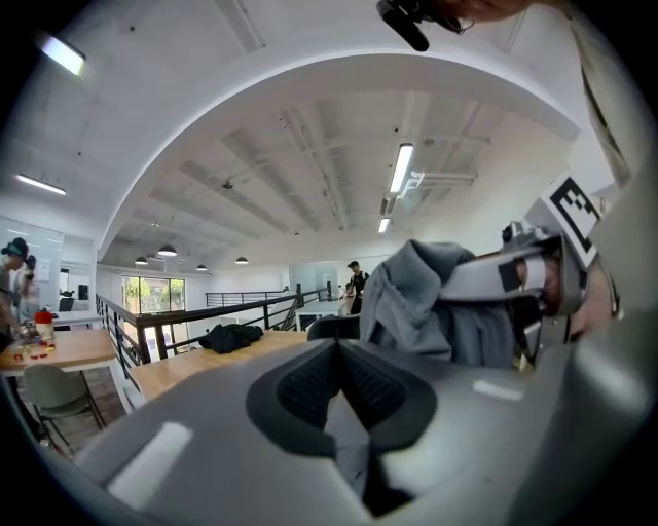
How far is the spot at pixel (260, 139) from where the picture was taken? Answer in a sentence. Answer: The camera is 2.17 meters from the spot at pixel (260, 139).
Length of the straight line joining the spot at pixel (358, 117) and the spot at pixel (258, 163)? Tell me briefly. Answer: Around 2.17 meters, point to point.
Camera-to-spot at pixel (356, 163) range? Answer in a sentence. Answer: Its depth is about 2.89 meters.
